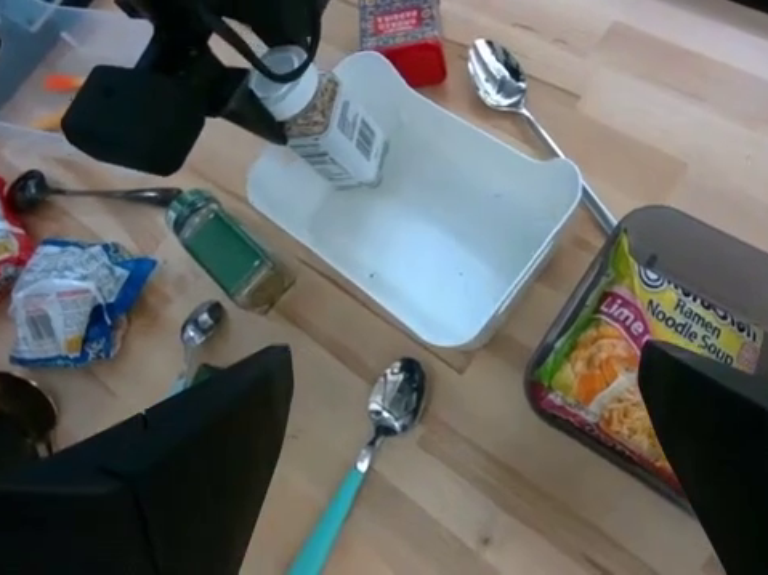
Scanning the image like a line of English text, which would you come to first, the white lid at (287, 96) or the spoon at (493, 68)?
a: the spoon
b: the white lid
b

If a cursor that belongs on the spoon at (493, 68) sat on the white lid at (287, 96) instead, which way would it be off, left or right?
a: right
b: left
b

